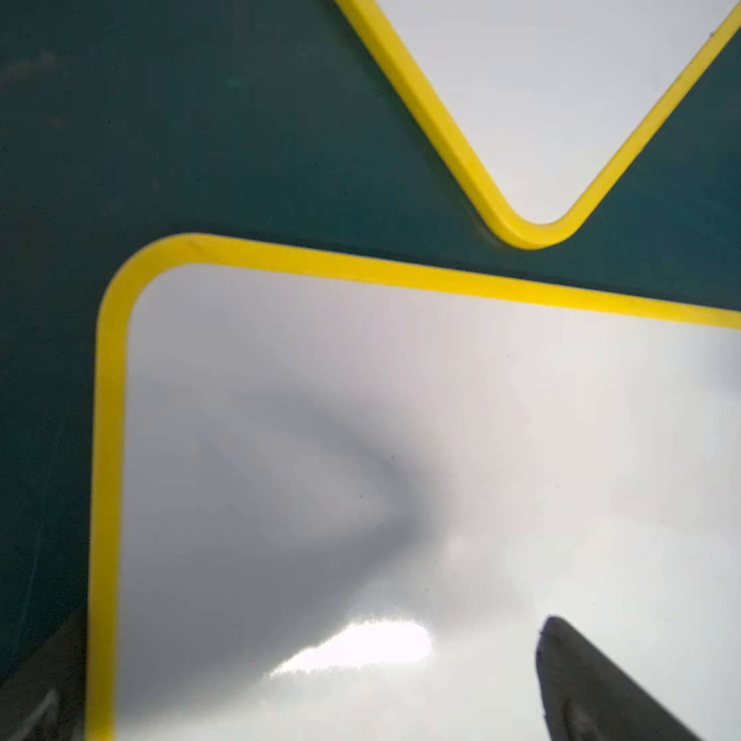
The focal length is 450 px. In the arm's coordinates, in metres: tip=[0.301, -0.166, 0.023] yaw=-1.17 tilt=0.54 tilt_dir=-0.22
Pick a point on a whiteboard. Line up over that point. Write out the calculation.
Whiteboard: at (424, 458)
Spot straight below the gripper: (294, 586)
Error right in the picture: about 0.035 m
Error up in the picture: about 0.026 m
Picture right, in the arm's axes = (cos(yaw), sin(yaw)) = (cos(-1.17), sin(-1.17)) = (0.390, -0.921)
Picture up, in the arm's axes = (-sin(yaw), cos(yaw)) = (0.921, 0.390)
Move = error right * picture right + error up * picture up = 0.035 * (0.390, -0.921) + 0.026 * (0.921, 0.390) = (0.038, -0.022) m
Target = tip + move = (0.301, -0.166) + (0.038, -0.022) = (0.339, -0.188) m
Length of the move = sqrt(0.038^2 + (-0.022)^2) = 0.044 m
Lined up before the move (within 0.02 m)? 0.044 >= 0.02, so no
